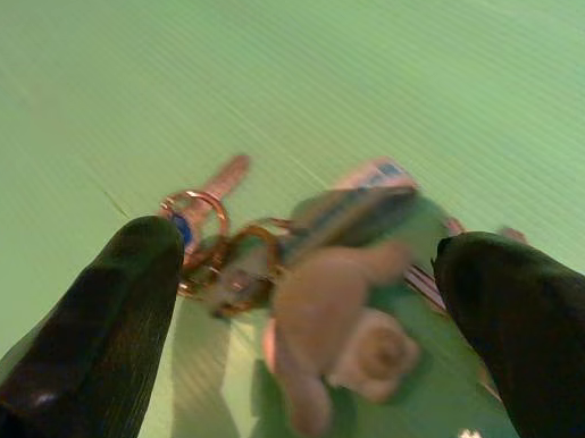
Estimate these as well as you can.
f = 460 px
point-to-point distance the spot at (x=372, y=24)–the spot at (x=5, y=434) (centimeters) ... 17
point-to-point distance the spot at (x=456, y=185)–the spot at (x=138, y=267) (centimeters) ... 11
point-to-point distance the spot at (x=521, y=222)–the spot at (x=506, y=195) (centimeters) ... 1
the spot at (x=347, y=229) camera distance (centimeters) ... 13
